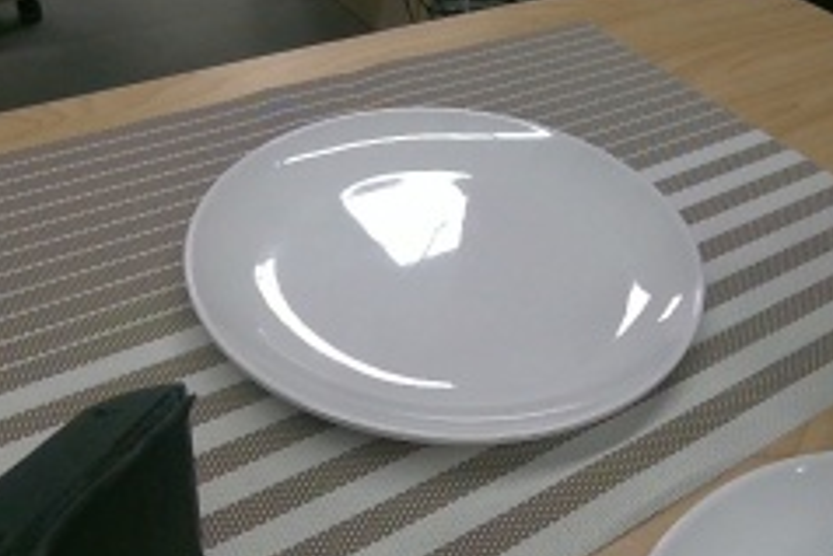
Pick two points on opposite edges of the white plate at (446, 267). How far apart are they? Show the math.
Physical size ≈ 19.5 cm
Edges: (187, 276), (701, 276)
Size in the image = 701 - 187 = 514 px
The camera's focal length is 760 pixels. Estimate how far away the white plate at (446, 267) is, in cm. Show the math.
Distance = focal length × physical size / size in the image = 760 × 19.5 / 514 = 28.8 cm
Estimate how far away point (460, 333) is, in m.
0.285
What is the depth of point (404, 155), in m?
0.354
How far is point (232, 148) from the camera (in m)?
0.364
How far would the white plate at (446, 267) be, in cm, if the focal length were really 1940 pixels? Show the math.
Distance = focal length × physical size / size in the image = 1940 × 19.5 / 514 = 73.6 cm
